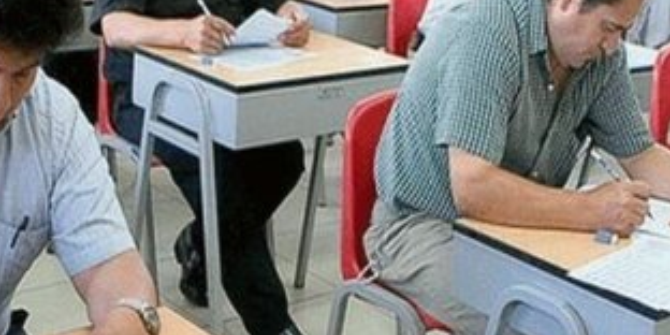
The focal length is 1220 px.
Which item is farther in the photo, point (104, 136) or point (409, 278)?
point (104, 136)

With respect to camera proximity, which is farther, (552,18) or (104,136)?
(104,136)

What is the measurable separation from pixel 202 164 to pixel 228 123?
0.12 m

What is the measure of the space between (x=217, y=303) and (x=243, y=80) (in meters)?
0.57

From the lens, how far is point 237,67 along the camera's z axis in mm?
3026

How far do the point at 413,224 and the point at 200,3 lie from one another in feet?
4.19

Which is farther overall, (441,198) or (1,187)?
(441,198)

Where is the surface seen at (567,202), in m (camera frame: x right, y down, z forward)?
(0.40, 0.06, 2.09)

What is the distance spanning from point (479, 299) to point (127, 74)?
59.5 inches

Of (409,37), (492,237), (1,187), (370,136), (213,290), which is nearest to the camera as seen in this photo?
(1,187)

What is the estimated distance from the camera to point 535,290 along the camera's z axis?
1946mm

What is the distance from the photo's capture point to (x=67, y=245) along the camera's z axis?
1.68 m

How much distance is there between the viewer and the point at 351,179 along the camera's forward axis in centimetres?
239

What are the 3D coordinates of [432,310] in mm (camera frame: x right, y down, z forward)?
(184, 267, 2286)

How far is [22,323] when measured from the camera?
6.09 ft

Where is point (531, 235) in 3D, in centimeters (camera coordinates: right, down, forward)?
(33, 12, 206)

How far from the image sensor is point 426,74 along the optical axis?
7.44 feet

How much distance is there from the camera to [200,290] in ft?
11.3

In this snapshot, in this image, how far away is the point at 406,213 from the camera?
233cm

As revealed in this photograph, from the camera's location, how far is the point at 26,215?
166cm

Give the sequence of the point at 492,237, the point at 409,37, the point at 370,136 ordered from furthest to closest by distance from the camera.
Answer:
1. the point at 409,37
2. the point at 370,136
3. the point at 492,237

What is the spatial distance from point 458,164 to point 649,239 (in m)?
0.36

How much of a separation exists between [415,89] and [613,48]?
38 centimetres
